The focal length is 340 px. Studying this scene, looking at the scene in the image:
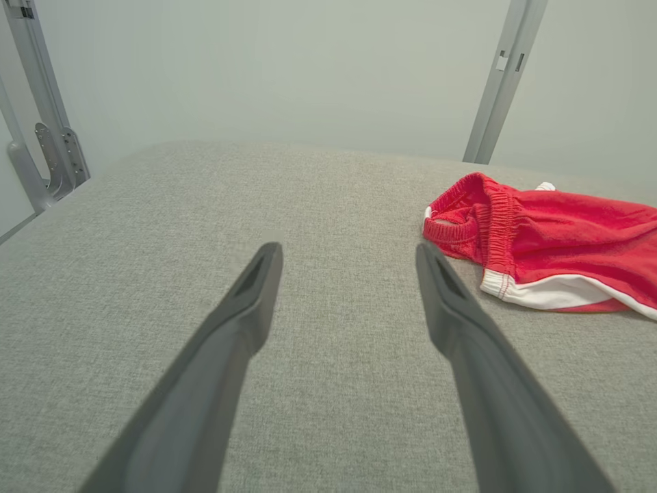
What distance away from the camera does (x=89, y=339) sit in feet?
0.649

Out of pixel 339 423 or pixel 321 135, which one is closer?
pixel 339 423

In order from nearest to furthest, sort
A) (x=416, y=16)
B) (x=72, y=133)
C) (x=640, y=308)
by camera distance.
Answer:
(x=640, y=308)
(x=416, y=16)
(x=72, y=133)

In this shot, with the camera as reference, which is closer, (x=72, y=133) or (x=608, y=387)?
(x=608, y=387)

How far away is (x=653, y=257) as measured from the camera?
0.806 feet

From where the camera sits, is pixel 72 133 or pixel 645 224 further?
pixel 72 133

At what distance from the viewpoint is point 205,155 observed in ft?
1.302

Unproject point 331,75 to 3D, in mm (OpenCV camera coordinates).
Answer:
(7, -332, 641)

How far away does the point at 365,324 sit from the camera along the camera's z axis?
0.220 metres

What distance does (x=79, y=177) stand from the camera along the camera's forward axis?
79.7 centimetres

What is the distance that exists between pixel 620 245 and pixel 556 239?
0.196 ft

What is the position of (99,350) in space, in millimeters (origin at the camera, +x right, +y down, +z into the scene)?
(-131, 60, 194)

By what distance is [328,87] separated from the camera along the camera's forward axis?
655 millimetres

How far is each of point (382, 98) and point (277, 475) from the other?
2.155ft

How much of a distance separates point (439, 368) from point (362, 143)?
0.601 meters

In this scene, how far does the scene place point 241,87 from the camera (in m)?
0.666

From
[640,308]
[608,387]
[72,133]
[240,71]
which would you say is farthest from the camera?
[72,133]

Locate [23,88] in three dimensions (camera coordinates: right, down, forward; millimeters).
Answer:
(-603, -312, 641)

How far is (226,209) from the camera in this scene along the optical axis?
307mm

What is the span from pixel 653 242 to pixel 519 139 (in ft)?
1.579

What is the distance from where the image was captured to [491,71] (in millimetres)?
608

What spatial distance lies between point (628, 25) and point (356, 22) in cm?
47.1

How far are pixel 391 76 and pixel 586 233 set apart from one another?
0.511 m
